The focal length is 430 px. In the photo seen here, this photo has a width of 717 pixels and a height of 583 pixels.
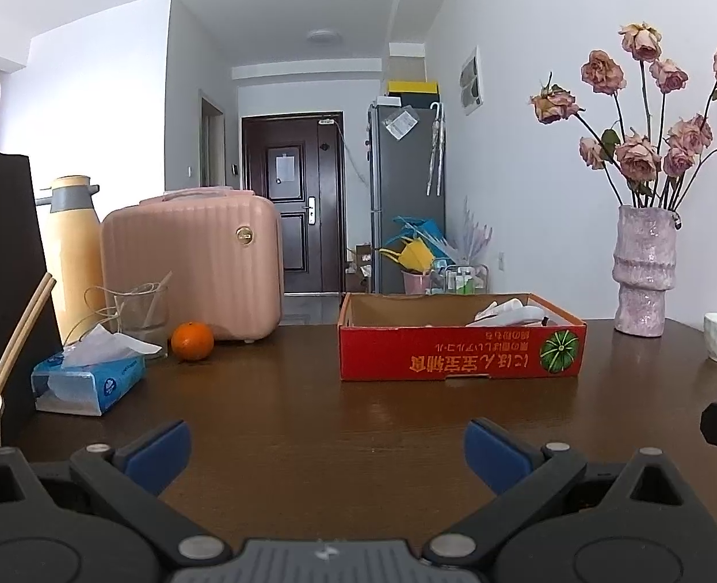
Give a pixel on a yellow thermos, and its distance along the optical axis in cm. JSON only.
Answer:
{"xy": [72, 254], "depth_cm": 61.6}

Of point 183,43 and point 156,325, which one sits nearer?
point 156,325

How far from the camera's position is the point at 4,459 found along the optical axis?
65mm

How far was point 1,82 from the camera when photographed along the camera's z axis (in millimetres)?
2323

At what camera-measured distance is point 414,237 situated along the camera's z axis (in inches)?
112.79

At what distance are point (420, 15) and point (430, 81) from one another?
0.583 metres

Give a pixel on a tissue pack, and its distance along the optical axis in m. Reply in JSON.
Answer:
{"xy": [86, 381], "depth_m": 0.385}

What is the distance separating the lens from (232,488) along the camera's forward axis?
29.6cm

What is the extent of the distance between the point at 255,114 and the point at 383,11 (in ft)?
6.861

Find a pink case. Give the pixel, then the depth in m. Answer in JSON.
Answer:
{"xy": [193, 266], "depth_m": 0.627}

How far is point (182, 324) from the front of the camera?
592 mm

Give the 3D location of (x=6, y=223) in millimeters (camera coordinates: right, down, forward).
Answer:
(-406, -87, 373)

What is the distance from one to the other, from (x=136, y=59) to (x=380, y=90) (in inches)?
110.49

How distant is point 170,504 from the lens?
269 mm

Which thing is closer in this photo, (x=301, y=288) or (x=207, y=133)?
(x=207, y=133)

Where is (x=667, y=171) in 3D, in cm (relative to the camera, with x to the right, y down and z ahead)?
(52.8, -21.1, 57.5)

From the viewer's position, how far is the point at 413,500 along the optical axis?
28.7 cm

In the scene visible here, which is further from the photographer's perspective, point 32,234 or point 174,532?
point 32,234

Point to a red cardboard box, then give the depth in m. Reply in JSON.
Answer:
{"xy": [463, 349], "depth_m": 0.505}

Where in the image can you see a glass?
[141, 312]

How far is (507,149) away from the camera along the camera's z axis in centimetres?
186.8

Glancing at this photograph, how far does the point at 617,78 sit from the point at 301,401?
2.156ft
